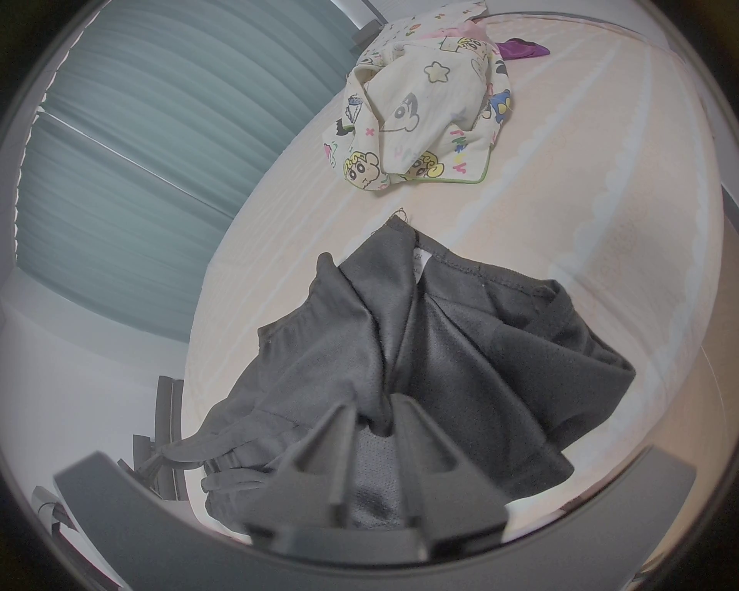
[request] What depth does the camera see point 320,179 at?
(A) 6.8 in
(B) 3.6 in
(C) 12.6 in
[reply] C
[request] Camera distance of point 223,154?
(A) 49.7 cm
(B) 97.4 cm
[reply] B
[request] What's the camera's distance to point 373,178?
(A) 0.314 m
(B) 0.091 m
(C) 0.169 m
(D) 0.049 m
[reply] C
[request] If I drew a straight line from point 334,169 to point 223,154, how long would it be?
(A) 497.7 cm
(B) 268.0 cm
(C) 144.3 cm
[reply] C
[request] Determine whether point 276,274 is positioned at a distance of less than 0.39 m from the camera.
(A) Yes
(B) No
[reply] A
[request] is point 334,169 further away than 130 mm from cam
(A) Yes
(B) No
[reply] A
